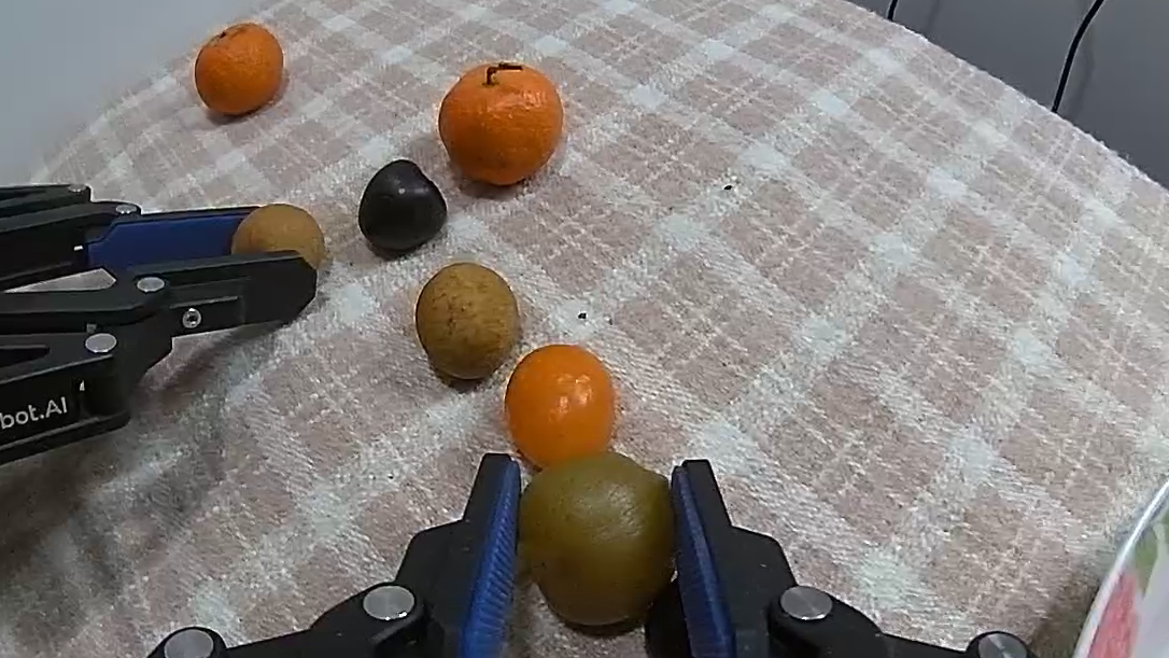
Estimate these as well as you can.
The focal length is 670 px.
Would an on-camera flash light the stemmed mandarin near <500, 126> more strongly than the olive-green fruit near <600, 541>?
No.
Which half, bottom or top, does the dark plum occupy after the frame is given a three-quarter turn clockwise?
Bottom.
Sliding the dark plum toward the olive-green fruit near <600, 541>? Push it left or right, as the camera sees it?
Right.
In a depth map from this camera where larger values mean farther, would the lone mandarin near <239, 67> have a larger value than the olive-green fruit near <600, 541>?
Yes.
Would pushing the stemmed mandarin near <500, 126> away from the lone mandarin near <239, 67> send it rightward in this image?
Yes.
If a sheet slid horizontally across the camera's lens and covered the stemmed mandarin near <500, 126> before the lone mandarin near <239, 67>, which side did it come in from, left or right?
Right.
